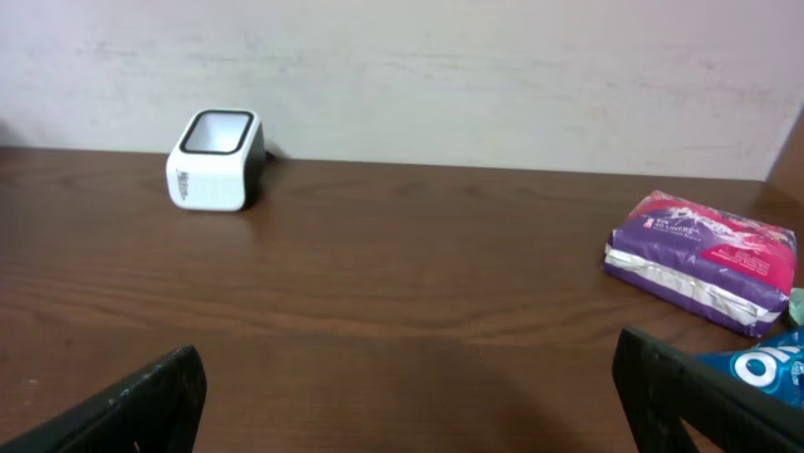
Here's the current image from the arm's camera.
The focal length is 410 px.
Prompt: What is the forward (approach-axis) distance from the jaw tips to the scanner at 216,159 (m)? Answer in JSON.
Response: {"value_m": 0.358}

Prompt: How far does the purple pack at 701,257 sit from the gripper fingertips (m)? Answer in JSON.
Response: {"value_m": 0.353}

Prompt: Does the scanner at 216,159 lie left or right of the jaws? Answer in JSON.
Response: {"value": "left"}

